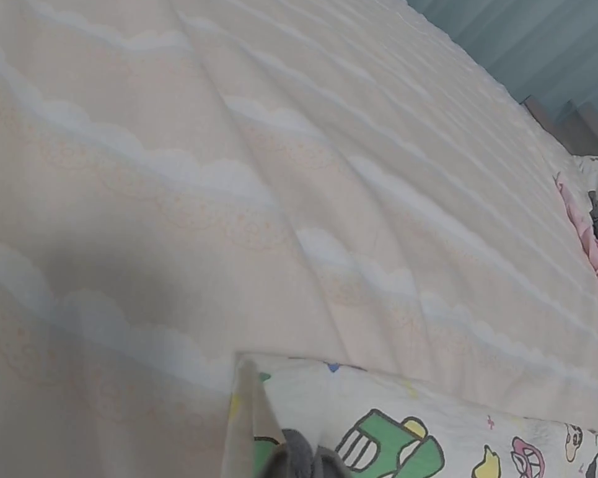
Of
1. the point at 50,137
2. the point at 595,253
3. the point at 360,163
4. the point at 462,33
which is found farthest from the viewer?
the point at 462,33

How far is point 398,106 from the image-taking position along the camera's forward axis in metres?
0.31

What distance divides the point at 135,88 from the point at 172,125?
32mm

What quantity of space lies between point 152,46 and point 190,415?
19.7 cm

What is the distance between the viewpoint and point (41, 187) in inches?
4.05

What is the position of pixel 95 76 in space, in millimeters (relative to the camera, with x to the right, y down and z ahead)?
(-103, -86, 141)

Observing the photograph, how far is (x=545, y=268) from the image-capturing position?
32.6cm

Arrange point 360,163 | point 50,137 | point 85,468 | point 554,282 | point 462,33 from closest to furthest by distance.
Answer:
1. point 85,468
2. point 50,137
3. point 360,163
4. point 554,282
5. point 462,33

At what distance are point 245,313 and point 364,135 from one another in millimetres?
176

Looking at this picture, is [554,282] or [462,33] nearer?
[554,282]

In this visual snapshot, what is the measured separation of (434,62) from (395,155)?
0.41 meters

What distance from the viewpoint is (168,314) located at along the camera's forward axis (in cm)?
10.4

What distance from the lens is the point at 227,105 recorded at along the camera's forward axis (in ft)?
0.58

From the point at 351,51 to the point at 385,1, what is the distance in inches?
19.36

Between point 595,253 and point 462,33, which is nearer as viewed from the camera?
point 595,253

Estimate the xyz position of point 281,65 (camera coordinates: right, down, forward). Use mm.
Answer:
(-14, -133, 234)

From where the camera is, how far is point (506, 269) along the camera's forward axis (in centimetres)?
25.9

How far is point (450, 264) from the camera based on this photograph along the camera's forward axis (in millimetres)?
211

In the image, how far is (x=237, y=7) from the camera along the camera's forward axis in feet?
0.85

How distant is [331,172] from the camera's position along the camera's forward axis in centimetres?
19.0

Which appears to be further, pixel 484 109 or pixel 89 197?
pixel 484 109

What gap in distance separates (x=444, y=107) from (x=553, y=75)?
1.41 m

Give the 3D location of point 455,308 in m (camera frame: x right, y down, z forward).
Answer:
(0.100, 0.042, 0.189)
